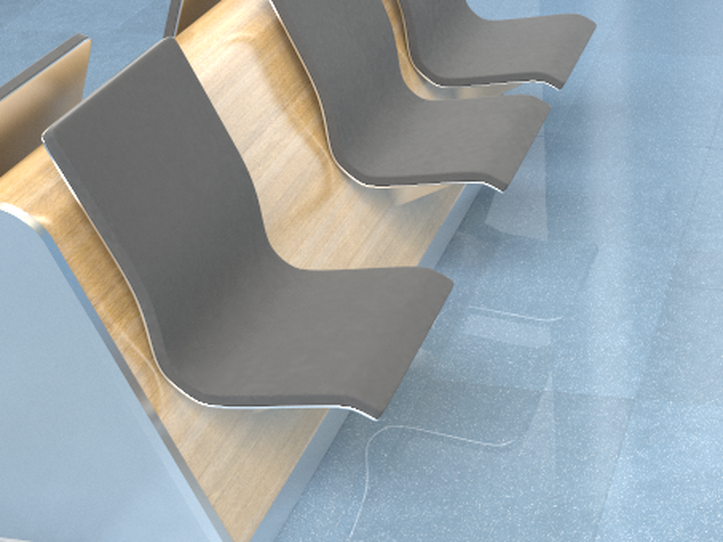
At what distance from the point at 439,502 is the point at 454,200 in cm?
133

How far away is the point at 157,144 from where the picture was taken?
2738 millimetres

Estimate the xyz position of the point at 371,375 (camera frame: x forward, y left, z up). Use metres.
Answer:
(2.62, -0.02, -0.19)

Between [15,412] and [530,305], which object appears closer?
[15,412]

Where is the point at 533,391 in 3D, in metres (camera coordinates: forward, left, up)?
(3.24, -0.40, -0.28)

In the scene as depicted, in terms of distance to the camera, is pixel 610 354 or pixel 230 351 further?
pixel 610 354

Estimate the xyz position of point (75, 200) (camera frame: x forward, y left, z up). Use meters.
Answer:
(2.60, 0.51, 0.12)

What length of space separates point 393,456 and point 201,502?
1.76 feet

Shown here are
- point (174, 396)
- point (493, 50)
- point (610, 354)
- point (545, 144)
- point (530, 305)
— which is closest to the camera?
point (174, 396)

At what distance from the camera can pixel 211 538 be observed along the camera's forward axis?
107 inches

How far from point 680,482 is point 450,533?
498 millimetres

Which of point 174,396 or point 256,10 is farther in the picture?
point 256,10

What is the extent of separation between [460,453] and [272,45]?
41.3 inches

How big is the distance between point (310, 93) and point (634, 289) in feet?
3.16

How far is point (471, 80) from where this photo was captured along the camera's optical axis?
397 cm

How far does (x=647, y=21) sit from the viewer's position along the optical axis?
540 cm

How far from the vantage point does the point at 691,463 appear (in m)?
2.94

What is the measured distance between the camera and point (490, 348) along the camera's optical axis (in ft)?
11.3

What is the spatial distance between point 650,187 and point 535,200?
1.13 ft

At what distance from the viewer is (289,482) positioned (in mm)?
2961

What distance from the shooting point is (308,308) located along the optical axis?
290 cm

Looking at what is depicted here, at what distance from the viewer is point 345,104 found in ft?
11.4

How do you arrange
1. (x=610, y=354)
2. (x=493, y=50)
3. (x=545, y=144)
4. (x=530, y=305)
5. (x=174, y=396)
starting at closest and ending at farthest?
(x=174, y=396)
(x=610, y=354)
(x=530, y=305)
(x=493, y=50)
(x=545, y=144)
